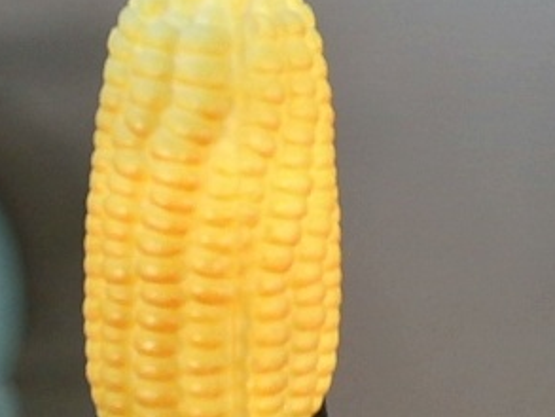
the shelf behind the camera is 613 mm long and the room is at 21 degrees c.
What's the spatial distance between point column 214, row 264 and the corn at column 209, row 239?

4mm

What is the distance between point column 125, row 179 and point column 322, row 234, measured point to point?

32mm

What's the camera depth reading for point column 214, row 264?

110mm

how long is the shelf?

613 mm

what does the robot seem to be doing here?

maybe picking up or holding the corn

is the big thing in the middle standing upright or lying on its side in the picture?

upright

If you measured straight from point column 340, row 126 to point column 93, row 213 with a ruler, what would you get?

281mm

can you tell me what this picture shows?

a close-up of a yellow ear of corn, possibly a toy, against a plain grey background with a blurry teal shape at the left edge.

